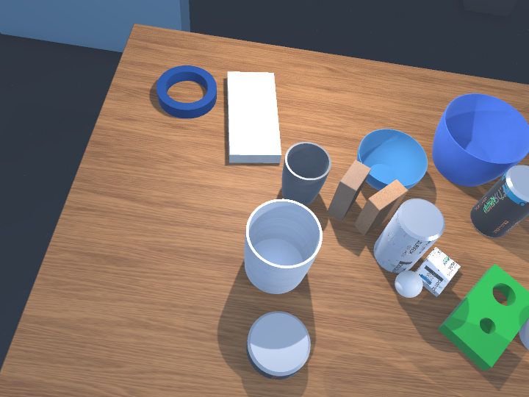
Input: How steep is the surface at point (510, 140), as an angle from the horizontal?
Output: 81°
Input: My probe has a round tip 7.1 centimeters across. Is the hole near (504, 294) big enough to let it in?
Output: No
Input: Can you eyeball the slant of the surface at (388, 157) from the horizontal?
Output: 44°
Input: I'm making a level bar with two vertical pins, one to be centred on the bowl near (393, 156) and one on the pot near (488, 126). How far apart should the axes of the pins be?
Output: 16.0 centimeters
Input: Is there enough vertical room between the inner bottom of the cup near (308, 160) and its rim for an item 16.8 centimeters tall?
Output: No
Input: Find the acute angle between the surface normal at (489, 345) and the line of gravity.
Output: 0°
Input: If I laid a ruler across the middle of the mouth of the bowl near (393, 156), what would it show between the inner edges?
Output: 11.2 centimeters
